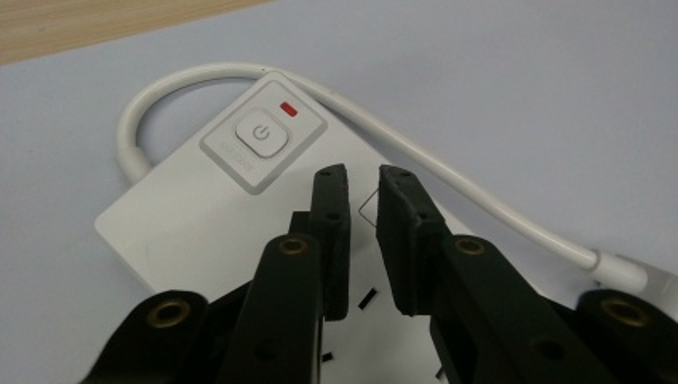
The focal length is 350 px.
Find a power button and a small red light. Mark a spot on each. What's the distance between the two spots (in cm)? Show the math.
Power button: at (259, 132), depth ≈ 12.2 cm
Small red light: at (288, 108), depth ≈ 12.7 cm
Gap in the image plane ≈ 1.3 cm
Depth gap = 12.7 - 12.2 = 0.5 cm
Total distance = √(gap in the image plane² + depth gap²) = √(1.3² + 0.5²) = 1.4 cm
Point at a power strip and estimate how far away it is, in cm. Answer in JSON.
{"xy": [189, 228], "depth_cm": 11.2}
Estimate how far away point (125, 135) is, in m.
0.135
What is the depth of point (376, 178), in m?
0.122
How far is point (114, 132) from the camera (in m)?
0.145
